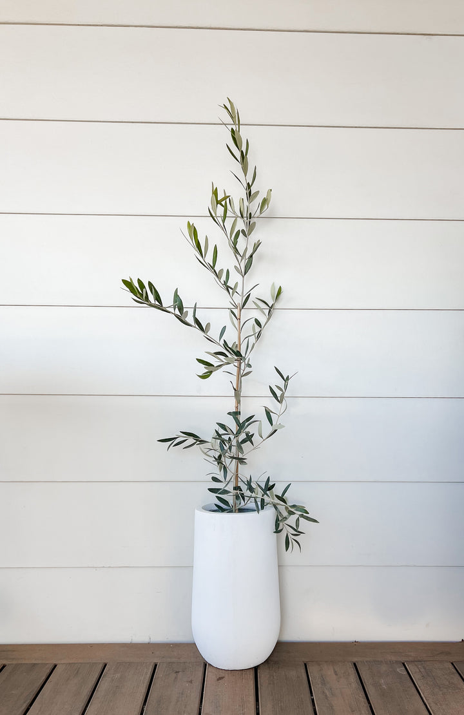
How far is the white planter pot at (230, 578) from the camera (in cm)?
121.8
